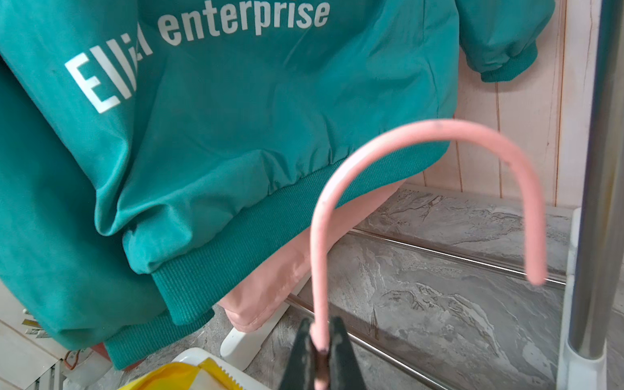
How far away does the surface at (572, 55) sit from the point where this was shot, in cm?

It's 31.2 cm away.

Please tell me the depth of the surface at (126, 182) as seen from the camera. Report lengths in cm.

15.4 cm.

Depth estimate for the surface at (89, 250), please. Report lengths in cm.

The camera is 16.4 cm from the surface at (89, 250).

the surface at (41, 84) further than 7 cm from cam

Yes.

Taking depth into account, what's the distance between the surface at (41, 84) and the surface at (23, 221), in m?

Somewhere around 0.068 m.

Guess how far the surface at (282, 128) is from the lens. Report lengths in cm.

Looks like 23.3 cm.

